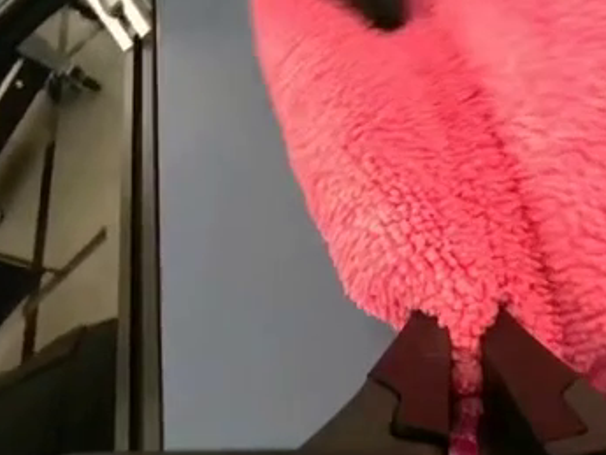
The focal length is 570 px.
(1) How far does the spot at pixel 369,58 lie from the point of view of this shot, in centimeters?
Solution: 15.6 centimeters
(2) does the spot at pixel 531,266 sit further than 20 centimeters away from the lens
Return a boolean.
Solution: False
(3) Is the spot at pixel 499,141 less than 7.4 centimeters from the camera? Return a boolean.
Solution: False
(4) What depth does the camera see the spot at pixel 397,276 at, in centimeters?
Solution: 11.2 centimeters
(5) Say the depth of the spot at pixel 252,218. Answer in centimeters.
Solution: 21.0 centimeters
